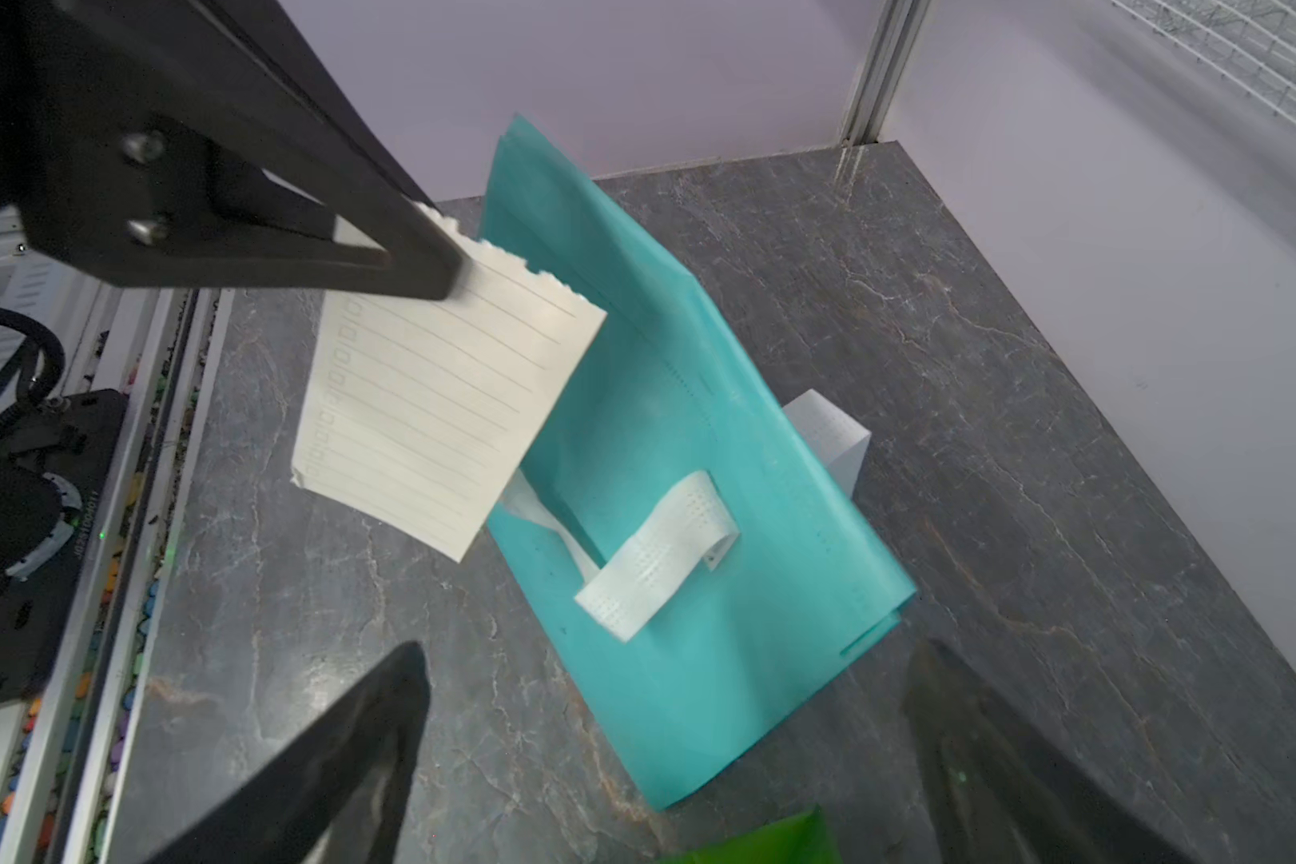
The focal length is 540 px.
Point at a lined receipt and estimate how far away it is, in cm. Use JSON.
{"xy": [433, 379], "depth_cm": 15.4}
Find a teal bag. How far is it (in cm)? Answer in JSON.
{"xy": [668, 409], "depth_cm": 19.1}
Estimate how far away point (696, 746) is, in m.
0.232
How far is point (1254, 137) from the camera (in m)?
0.327
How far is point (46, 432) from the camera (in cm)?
37.6
